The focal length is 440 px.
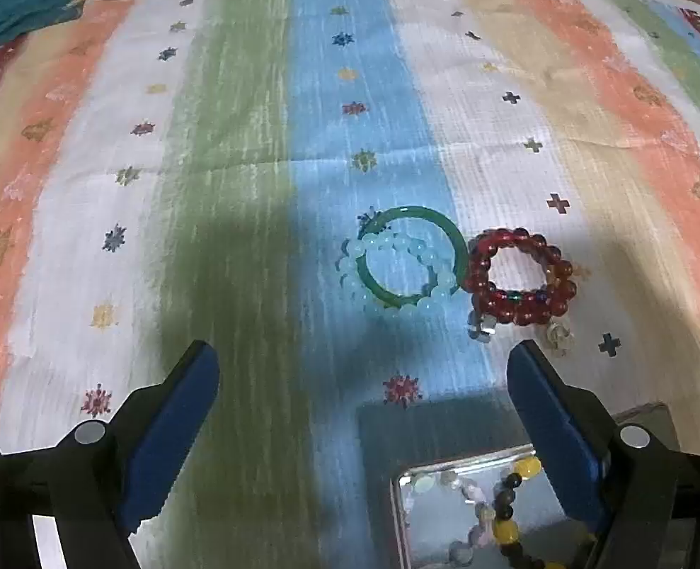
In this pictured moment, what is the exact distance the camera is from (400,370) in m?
0.251

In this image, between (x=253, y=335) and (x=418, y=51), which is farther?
(x=418, y=51)

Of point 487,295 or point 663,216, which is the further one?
point 663,216

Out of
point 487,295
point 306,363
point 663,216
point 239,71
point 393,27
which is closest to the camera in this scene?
point 306,363

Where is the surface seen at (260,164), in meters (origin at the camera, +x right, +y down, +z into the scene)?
(-0.069, -0.091, 0.319)

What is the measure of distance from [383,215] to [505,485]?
0.192m

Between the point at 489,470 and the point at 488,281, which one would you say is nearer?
the point at 489,470

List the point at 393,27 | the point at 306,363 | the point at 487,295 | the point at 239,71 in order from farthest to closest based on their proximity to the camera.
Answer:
the point at 393,27 > the point at 239,71 > the point at 487,295 > the point at 306,363

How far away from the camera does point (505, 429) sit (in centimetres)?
23.3

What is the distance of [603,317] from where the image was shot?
261 millimetres

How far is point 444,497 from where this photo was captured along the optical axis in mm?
212

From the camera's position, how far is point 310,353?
25.2 cm

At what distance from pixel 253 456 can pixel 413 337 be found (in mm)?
117

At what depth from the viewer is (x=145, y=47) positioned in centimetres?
39.2

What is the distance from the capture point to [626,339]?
0.252 meters

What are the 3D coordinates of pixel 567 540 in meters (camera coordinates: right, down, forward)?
(0.122, 0.151, 0.196)

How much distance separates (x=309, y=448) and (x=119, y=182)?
9.68 inches

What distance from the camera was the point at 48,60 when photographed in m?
0.394

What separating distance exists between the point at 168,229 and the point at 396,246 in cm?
16.0

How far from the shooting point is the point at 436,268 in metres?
0.279

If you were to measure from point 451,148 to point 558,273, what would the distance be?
0.129m

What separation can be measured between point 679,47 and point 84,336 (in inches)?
31.80

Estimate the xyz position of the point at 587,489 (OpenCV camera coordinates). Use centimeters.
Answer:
(4.4, 4.0, 6.7)
